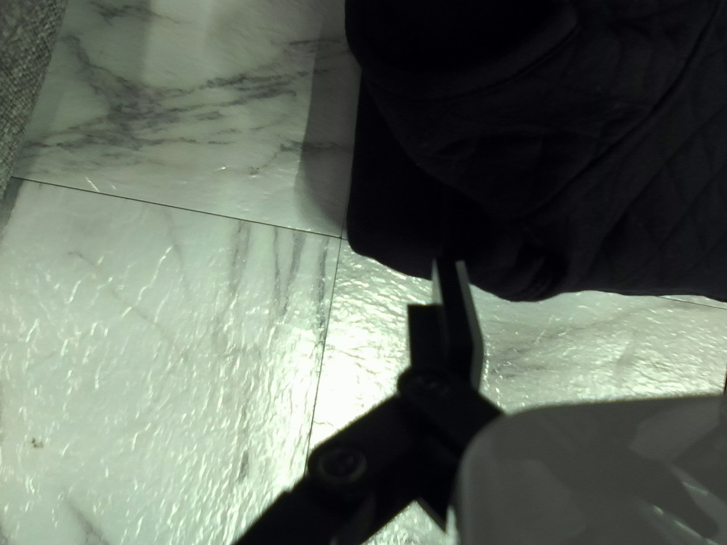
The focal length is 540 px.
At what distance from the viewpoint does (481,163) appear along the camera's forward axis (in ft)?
0.626

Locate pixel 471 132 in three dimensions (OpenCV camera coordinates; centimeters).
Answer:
(3.7, -4.8, 18.6)

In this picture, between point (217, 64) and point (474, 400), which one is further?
point (217, 64)

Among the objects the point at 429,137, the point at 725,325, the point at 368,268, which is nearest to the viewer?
the point at 429,137

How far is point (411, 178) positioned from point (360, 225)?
0.031 meters

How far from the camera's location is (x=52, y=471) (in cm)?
21.4

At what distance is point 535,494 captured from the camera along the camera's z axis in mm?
65

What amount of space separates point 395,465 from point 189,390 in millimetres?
162

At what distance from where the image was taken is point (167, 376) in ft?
0.753

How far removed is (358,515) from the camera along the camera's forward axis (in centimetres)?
9.0

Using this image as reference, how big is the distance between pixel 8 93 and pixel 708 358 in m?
0.421

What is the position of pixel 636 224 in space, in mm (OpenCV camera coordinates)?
(111, -20, 217)

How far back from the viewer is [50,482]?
214mm

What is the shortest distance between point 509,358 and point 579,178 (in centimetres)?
13.8

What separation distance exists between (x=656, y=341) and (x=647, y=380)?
26 mm

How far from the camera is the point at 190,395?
0.234 metres

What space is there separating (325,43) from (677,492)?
0.232 m

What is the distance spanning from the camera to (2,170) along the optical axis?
186mm

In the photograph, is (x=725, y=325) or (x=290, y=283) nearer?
(x=290, y=283)

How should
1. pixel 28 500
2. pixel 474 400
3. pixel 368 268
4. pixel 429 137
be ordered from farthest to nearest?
pixel 368 268
pixel 28 500
pixel 429 137
pixel 474 400

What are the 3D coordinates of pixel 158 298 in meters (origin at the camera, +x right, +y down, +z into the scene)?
(-0.084, 0.011, 0.227)

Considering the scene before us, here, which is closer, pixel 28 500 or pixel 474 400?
pixel 474 400

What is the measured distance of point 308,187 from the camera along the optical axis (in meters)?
0.250
